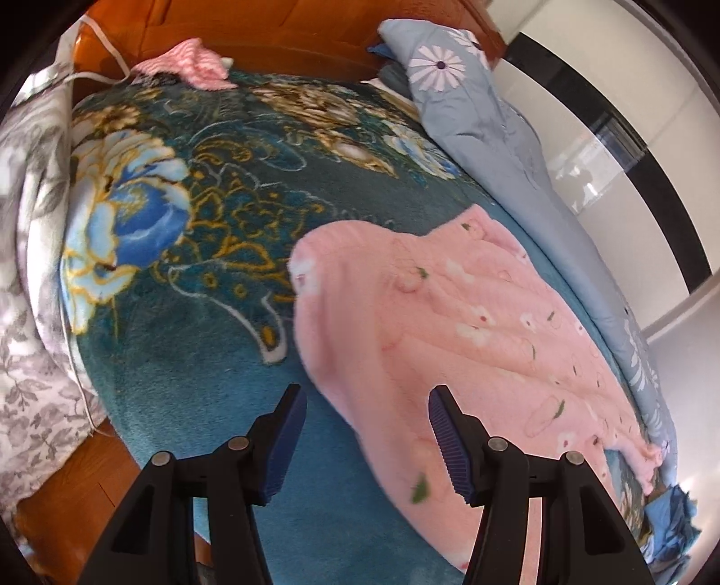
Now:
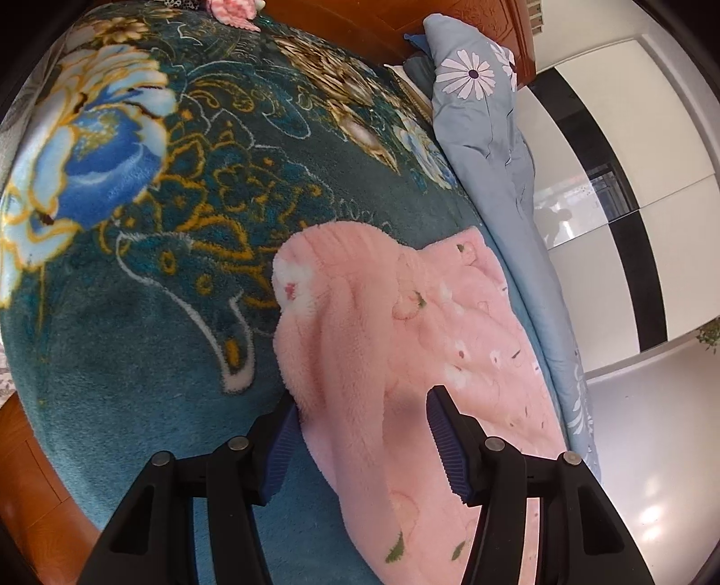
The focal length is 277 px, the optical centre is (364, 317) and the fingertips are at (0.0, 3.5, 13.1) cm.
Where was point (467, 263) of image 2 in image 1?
[476, 238]
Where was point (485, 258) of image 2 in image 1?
[494, 231]
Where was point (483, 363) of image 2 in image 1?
[512, 326]
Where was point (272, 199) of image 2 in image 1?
[282, 222]
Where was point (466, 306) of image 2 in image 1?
[481, 276]
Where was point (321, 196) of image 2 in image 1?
[325, 212]
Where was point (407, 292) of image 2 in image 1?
[406, 268]
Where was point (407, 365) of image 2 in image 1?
[420, 328]
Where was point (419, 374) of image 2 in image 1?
[434, 334]
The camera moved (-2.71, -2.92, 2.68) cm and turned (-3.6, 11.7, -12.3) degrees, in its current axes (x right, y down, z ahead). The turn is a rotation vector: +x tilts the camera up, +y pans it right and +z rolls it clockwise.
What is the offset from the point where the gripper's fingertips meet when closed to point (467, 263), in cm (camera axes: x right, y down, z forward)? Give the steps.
Match in image 1: (476, 238)
Lens distortion: too large to triangulate
Estimated depth: about 28.7 cm
Right of the camera: about 11.4 cm
Down from the camera: about -6.0 cm
From the fingertips = (right, down, depth) - fingertips = (11.4, -6.0, 28.7) - (0.0, 3.5, 13.1) = (11.4, -9.5, 15.6) cm
Between the fingers? no
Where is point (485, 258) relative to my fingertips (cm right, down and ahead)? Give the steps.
Match in image 1: (494, 231)
Lens distortion: too large to triangulate
Estimated depth: about 31.4 cm
Right of the camera: about 14.9 cm
Down from the camera: about -7.2 cm
From the fingertips = (right, down, depth) - fingertips = (14.9, -7.2, 31.4) - (0.0, 3.5, 13.1) = (14.9, -10.7, 18.3) cm
Between the fingers? no
